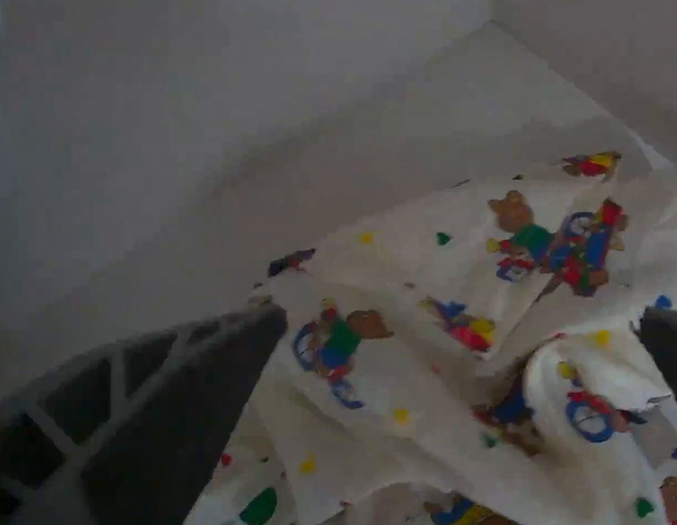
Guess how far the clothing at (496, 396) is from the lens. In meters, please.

About 0.261 meters.

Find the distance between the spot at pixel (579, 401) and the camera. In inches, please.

9.7 inches.

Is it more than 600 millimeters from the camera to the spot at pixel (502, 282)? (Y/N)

N

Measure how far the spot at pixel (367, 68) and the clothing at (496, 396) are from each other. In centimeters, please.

Estimated: 31.3 centimeters.

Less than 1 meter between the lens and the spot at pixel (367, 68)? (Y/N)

Y

